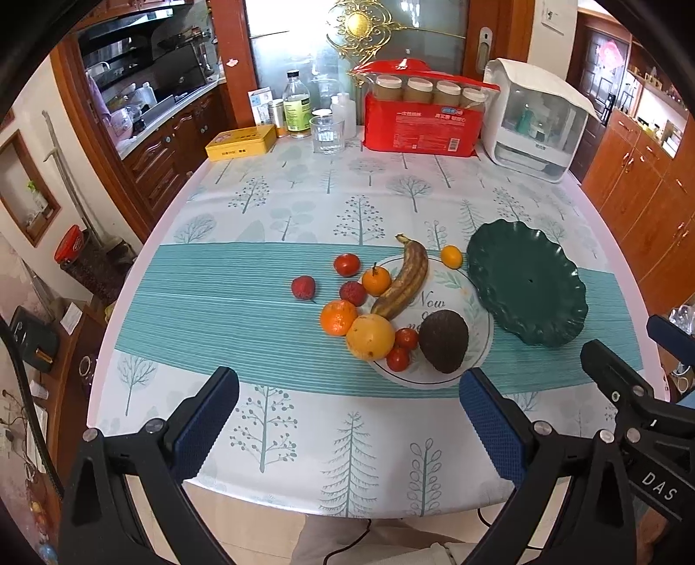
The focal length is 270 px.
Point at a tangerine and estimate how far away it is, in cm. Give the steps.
Location: (339, 314)
Edges: (326, 333), (347, 300)
Apparent size = √((347 − 326)² + (333 − 300)²) = 39 px
Actual size ≈ 4.6 cm
Distance from the camera = focal length × actual size ÷ apparent size = 270 × 4.6 ÷ 39 = 31.8 cm
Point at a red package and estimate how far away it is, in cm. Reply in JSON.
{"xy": [394, 126], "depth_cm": 51.1}
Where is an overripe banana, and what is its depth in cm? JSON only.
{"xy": [392, 303], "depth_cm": 32.7}
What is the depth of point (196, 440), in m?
0.070
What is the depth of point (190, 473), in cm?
6.2
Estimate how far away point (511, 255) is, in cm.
39.0
